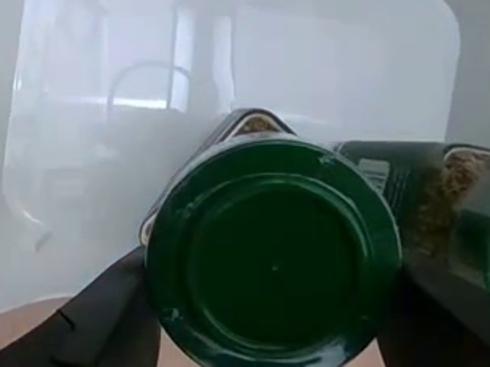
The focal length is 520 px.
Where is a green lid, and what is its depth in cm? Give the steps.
Pixel: (274, 254)
Edges: (155, 223), (387, 300)
Size in the image = √((387 − 155)² + (300 − 223)²) = 244 px
True size ≈ 4.2 cm
Distance = focal length × true size ÷ size in the image = 520 × 4.2 ÷ 244 = 9.0 cm
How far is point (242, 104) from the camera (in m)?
0.207
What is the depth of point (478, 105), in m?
0.201
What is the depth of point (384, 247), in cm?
8.8
